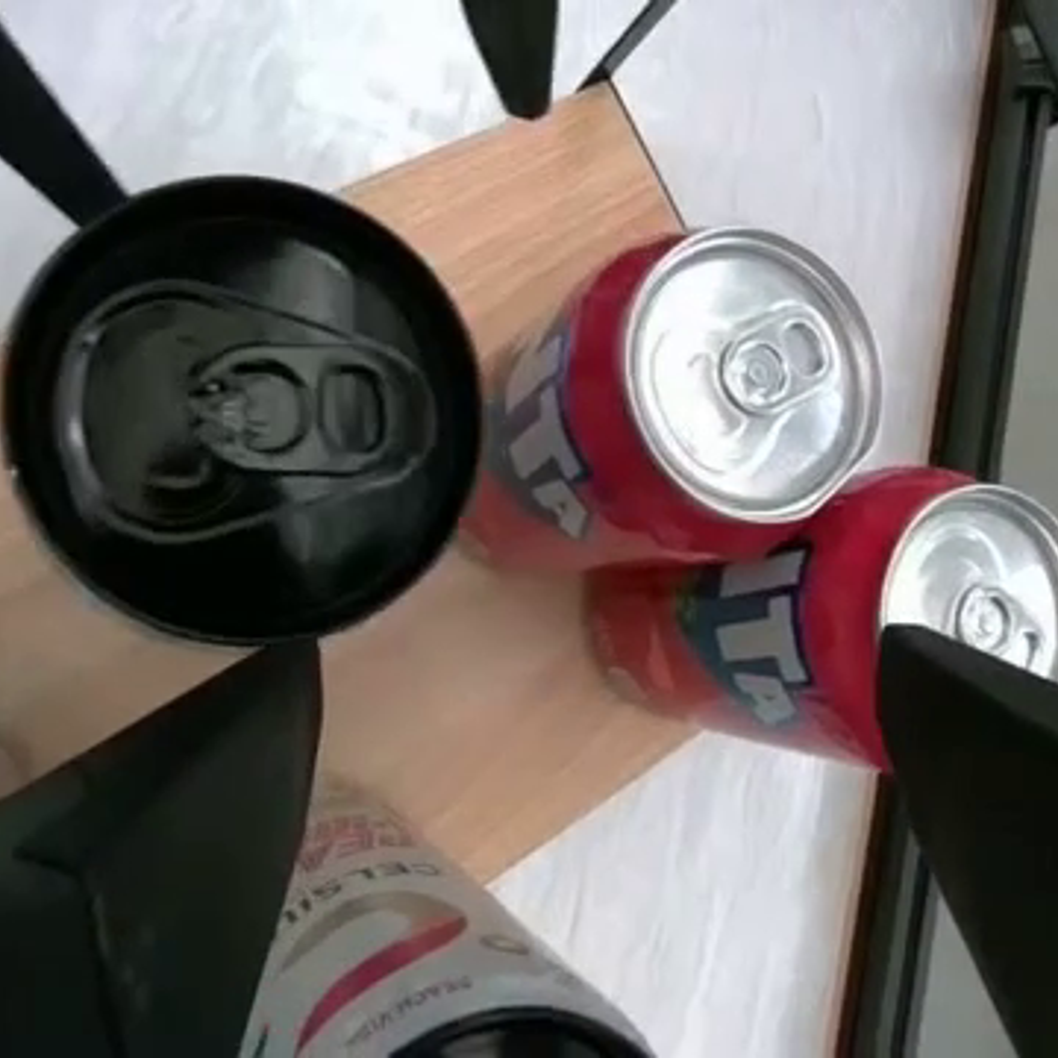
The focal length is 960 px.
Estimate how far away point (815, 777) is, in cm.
35.8
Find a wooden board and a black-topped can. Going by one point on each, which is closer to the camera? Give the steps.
Wooden board: pixel (483, 730), depth ≈ 27.3 cm
Black-topped can: pixel (242, 377), depth ≈ 11.1 cm
Depths: 11.1 < 27.3
Answer: black-topped can
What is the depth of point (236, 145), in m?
0.309
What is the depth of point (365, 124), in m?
0.323
